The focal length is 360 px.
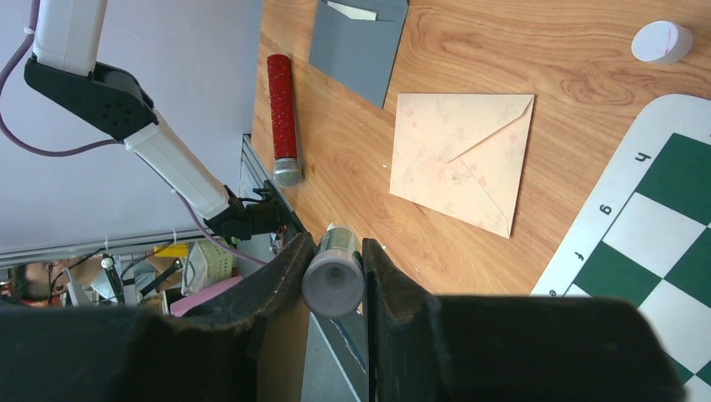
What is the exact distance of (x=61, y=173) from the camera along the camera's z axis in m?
0.789

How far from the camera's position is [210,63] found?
80.9 cm

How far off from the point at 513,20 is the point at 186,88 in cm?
74.5

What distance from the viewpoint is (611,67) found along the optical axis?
0.718 feet

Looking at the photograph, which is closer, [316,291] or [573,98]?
[316,291]

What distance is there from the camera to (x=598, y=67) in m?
0.225

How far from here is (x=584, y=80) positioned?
0.764 feet

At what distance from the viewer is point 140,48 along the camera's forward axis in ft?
2.396

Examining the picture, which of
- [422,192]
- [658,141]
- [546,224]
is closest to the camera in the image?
[658,141]

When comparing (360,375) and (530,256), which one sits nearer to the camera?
(530,256)

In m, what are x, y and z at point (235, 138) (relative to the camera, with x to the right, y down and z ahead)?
(-0.304, -0.158, 0.936)

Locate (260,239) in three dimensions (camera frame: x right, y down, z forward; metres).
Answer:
(-0.221, 0.097, 0.868)

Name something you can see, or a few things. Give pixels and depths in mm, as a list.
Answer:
- glue stick (333, 280): 111 mm
- white cap (661, 41): 182 mm

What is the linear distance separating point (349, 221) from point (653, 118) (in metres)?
0.365

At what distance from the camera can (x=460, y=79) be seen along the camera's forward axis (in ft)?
1.048

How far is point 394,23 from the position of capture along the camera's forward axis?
1.275 feet

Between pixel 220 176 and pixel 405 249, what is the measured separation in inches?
28.02

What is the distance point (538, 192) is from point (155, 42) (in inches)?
31.01
